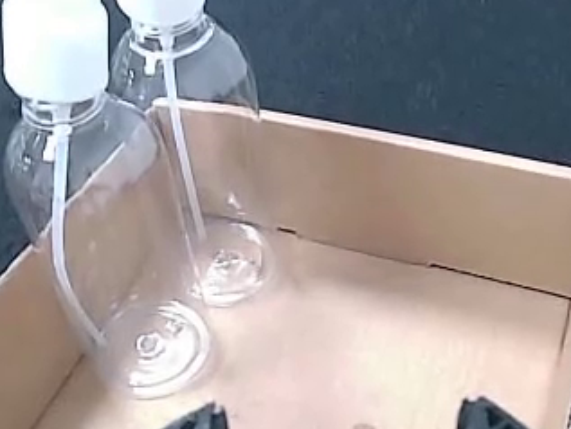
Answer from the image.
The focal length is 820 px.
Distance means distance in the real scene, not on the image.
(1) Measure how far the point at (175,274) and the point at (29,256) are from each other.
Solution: roughly 0.043 meters
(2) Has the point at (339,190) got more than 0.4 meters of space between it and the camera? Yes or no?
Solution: no
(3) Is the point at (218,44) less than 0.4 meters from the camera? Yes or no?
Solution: yes
